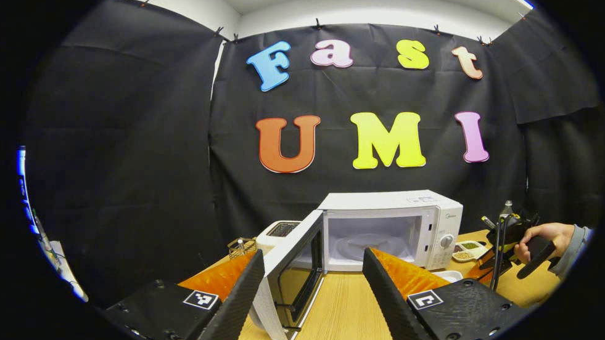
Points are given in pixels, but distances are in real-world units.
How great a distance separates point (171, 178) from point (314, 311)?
0.856 metres

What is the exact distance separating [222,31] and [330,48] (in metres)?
0.800

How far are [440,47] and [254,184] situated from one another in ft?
4.691

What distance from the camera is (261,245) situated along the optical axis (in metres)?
0.484

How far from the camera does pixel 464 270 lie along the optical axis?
1.208 feet

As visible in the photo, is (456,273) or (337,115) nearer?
(456,273)

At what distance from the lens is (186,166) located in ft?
2.854

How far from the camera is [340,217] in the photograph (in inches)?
20.25

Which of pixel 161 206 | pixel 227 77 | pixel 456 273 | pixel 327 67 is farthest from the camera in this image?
pixel 227 77

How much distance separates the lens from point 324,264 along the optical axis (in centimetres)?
52.8

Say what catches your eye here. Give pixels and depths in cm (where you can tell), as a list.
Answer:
- white toaster (276, 232): 55.5 cm
- tray (470, 250): 45.9 cm
- white microwave (390, 223)
- small wire basket (241, 246)

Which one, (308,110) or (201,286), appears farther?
(308,110)

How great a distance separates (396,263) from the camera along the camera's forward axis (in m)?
0.108

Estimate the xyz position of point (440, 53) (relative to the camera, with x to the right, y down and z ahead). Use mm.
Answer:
(794, -796, 751)

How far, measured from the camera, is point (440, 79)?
30.25 inches

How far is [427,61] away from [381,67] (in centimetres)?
29.7

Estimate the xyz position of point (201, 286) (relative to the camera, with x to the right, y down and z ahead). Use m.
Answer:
(-0.059, 0.073, 0.082)

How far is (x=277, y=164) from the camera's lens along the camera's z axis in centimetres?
94.6
